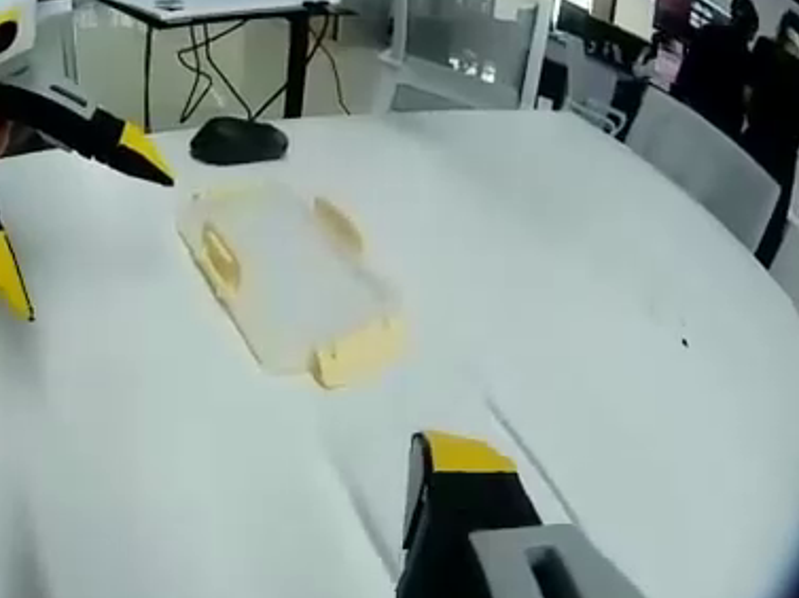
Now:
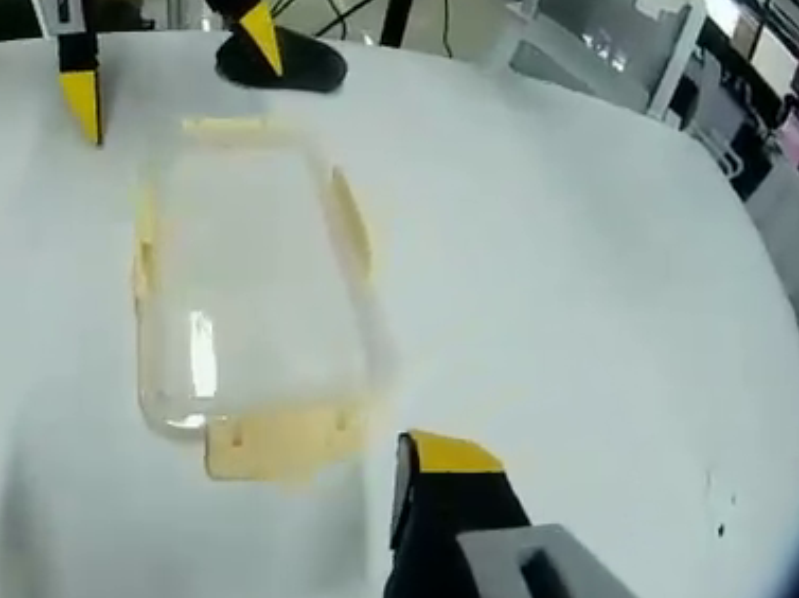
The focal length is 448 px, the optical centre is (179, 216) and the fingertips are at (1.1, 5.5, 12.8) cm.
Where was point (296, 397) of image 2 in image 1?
[356, 323]
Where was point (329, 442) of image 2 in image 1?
[384, 341]
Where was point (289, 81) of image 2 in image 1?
[252, 154]
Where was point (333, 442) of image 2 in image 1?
[386, 340]
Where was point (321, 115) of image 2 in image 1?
[283, 173]
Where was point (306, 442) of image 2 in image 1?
[375, 345]
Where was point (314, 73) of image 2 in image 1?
[261, 147]
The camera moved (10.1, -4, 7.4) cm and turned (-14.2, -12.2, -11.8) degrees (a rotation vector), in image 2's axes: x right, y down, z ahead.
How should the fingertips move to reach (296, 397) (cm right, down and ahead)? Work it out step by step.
In image 1: (356, 323)
Lens distortion: noticeable, but triangulation still works here
With the camera's turn undone = (356, 323) rotated by (14.2, 12.2, 11.8) degrees = (451, 262)
Shift in x = 451 − 296 = 155 px
Pixels from centre = 451 − 179 = 272 px
Depth = (focal length × move right − pixels from centre × move ahead) / shift = (448 × 10.1 − 272 × 7.4) / 155 = (4524.8 − 2012.8) / 155 = 2512 / 155 = 16.2 cm
Right of the camera ≈ 4.6 cm
Down from the camera ≈ 7.1 cm
From the fingertips = (right, down, depth) − fingertips = (4.6, 7.1, 16.2) − (1.1, 5.5, 12.8) = (3.5, 1.6, 3.4) cm
Would closing now pinch that exact spot? no
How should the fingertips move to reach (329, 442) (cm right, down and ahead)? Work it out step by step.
In image 1: (384, 341)
Lens distortion: noticeable, but triangulation still works here
With the camera's turn undone = (384, 341) rotated by (14.2, 12.2, 11.8) degrees = (476, 287)
Shift in y = 287 − 442 = -155 px
Pixels from centre = 287 − 216 = 71 px
Depth = (focal length × move down − pixels from centre × move ahead) / shift = (448 × (-4) − 71 × 7.4) / (-155) = (-1792 − 525.4) / (-155) = -2317.4 / (-155) = 15.0 cm
Right of the camera ≈ 5.8 cm
Down from the camera ≈ 8.7 cm
From the fingertips = (right, down, depth) − fingertips = (5.8, 8.7, 15.0) − (1.1, 5.5, 12.8) = (4.7, 3.2, 2.2) cm
Would closing now pinch that exact spot? no
